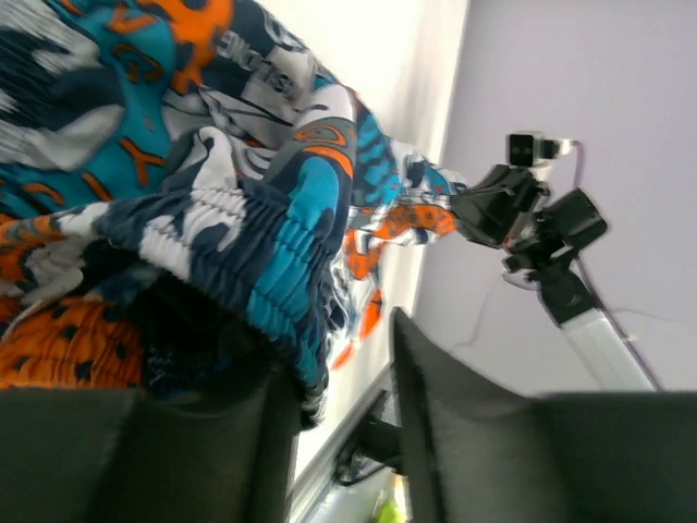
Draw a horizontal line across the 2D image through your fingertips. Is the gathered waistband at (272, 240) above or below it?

above

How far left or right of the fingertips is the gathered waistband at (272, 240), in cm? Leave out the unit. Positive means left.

+1.8

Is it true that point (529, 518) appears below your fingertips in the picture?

yes

